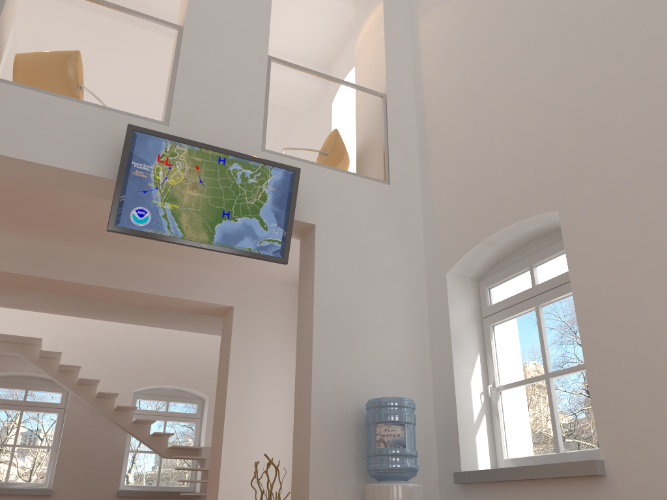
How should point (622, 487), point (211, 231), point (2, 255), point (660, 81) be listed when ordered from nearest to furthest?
point (622, 487), point (660, 81), point (211, 231), point (2, 255)

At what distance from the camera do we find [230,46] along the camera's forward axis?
17.6ft

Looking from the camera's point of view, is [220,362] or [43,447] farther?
[43,447]

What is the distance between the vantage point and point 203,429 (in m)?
10.3

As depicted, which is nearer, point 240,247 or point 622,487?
point 622,487

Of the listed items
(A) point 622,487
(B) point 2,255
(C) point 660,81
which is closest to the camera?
(A) point 622,487

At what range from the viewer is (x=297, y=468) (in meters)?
4.39

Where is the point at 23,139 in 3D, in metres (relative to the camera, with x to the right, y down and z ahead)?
(-2.25, -0.80, 4.18)

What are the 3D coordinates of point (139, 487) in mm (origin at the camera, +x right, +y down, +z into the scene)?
(-3258, 3979, 9680)

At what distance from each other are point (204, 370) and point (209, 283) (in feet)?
13.3

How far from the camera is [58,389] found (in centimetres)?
970

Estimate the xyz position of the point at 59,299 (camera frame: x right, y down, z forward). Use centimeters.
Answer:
(-381, 68, 805)

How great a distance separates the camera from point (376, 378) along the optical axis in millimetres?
4708

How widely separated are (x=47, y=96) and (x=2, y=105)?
1.05 feet

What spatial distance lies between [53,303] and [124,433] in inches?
107

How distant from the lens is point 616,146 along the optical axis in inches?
142

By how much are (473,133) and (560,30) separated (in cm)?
108

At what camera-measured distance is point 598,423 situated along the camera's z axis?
3.36 meters

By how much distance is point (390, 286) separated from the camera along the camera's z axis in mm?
5117

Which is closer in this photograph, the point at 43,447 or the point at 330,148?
the point at 330,148

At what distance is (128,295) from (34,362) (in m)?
3.25

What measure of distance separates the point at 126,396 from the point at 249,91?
6621mm

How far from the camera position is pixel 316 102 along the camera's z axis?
5.58 metres
